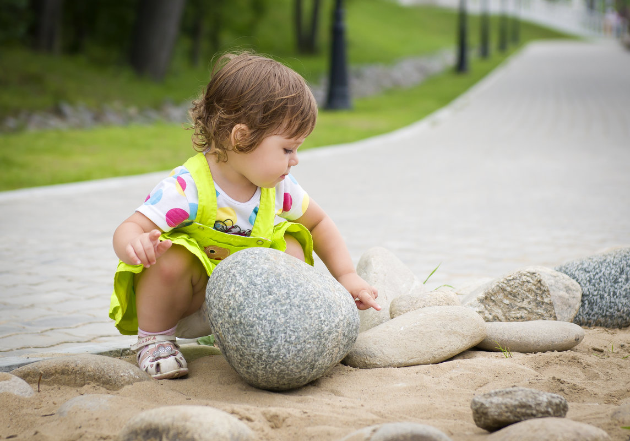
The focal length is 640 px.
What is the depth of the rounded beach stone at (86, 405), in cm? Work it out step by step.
Edges: (60, 406), (117, 397)
Real size ≈ 21.2 cm
Size in pixels = √((117 − 60)² + (406 − 397)²) = 58 px
Depth = focal length × real size ÷ size in pixels = 640 × 21.2 ÷ 58 = 233.9 cm
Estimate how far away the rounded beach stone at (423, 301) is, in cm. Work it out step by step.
Edges: (389, 308), (457, 295)
Real size ≈ 35.9 cm
Size in pixels = √((457 − 389)² + (308 − 295)²) = 69 px
Depth = focal length × real size ÷ size in pixels = 640 × 35.9 ÷ 69 = 333.0 cm
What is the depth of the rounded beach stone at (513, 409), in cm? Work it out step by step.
Edges: (473, 417), (566, 399)
Real size ≈ 31.5 cm
Size in pixels = √((566 − 473)² + (417 − 399)²) = 95 px
Depth = focal length × real size ÷ size in pixels = 640 × 31.5 ÷ 95 = 212.2 cm
